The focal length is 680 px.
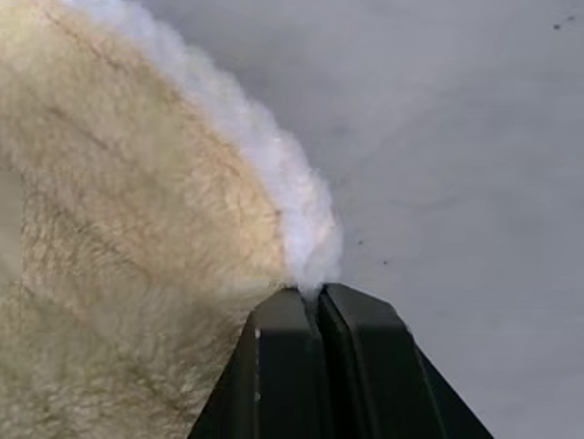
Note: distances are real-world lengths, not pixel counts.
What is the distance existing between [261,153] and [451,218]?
35 millimetres

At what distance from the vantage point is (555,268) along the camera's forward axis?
0.388ft

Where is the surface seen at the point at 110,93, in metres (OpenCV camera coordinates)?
(-0.029, -0.020, 0.107)

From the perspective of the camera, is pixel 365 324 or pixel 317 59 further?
pixel 317 59

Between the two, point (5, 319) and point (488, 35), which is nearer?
point (5, 319)

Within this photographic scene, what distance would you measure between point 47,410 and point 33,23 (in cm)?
6.5

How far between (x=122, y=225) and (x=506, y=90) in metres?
0.07

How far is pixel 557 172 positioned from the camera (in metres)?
0.12

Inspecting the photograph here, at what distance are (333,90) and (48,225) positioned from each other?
0.167ft

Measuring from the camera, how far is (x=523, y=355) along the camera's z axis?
11.4 cm

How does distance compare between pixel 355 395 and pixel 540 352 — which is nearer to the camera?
pixel 355 395

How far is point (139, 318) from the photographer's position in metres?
0.09

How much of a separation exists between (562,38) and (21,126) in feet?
0.32

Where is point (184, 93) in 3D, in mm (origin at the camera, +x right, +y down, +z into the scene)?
(-17, -20, 107)

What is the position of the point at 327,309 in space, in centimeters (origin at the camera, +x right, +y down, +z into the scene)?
(0.4, 1.1, 8.3)

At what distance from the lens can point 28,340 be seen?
93 mm

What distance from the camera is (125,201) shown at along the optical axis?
10.1 centimetres

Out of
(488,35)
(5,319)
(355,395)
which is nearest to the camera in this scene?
(355,395)

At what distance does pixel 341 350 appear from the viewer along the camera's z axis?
0.246 feet

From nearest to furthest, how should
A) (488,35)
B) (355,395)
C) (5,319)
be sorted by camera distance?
(355,395) → (5,319) → (488,35)

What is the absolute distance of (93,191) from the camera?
0.10 meters

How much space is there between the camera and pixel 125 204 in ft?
0.33

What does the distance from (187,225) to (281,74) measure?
0.03 meters
